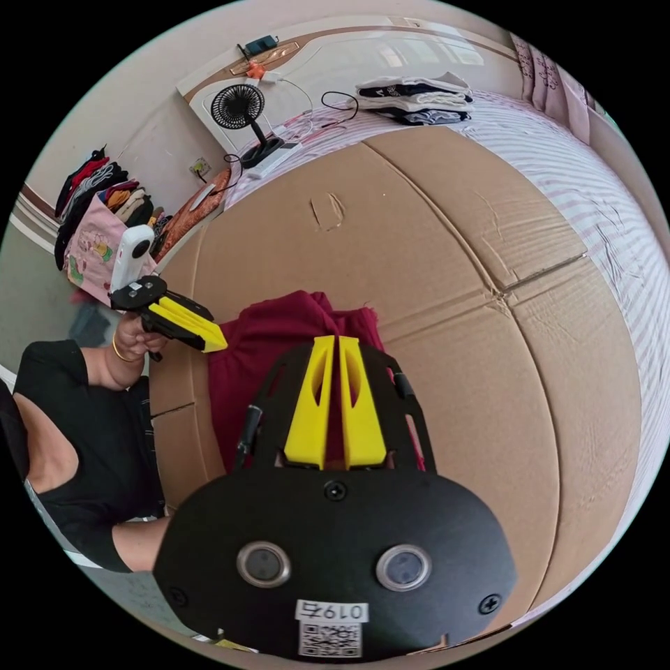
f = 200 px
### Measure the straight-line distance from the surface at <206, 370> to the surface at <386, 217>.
It comes to 40.5 centimeters.

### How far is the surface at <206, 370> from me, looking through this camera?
Its depth is about 31.5 centimeters.

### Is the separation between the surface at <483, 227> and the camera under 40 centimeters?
Yes

